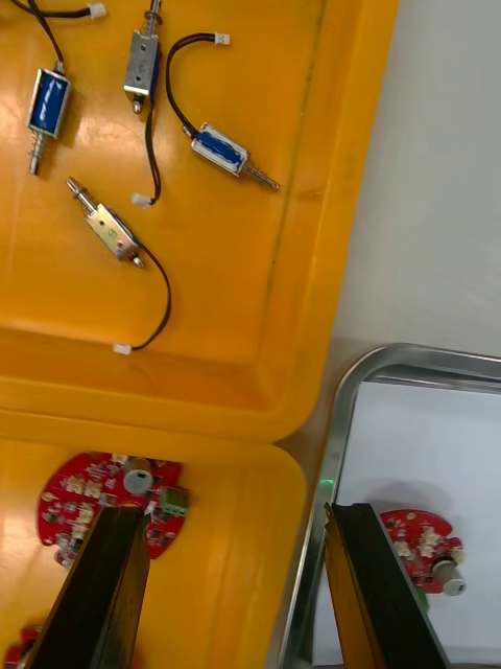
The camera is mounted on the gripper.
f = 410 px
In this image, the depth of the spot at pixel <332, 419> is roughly 239mm.
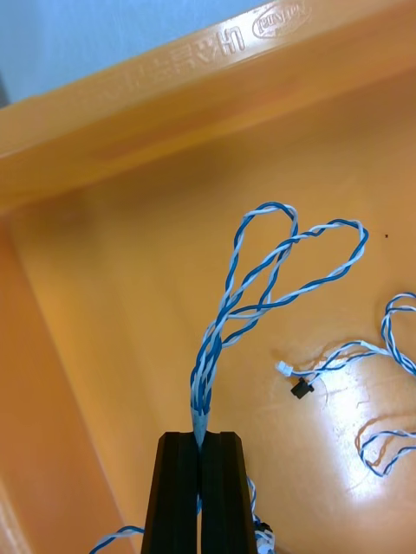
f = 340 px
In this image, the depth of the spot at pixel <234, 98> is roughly 146mm.
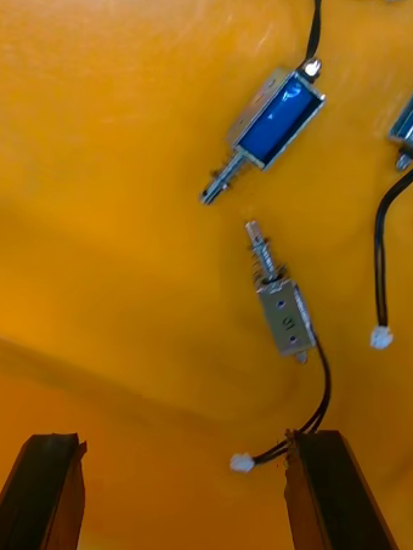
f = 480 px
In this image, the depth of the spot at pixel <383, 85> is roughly 157mm.
